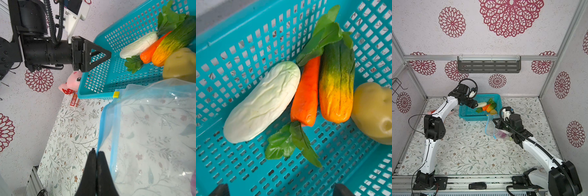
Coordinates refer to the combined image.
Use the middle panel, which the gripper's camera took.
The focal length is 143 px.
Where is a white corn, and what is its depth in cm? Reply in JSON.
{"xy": [263, 102], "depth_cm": 18.4}
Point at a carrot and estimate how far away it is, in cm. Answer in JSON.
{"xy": [304, 91], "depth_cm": 20.4}
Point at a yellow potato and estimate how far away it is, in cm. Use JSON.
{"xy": [379, 111], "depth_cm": 18.8}
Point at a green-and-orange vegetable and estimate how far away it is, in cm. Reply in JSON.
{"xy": [336, 82], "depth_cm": 19.6}
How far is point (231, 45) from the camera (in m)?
0.140
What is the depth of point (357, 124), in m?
0.211
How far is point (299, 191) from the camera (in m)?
0.207
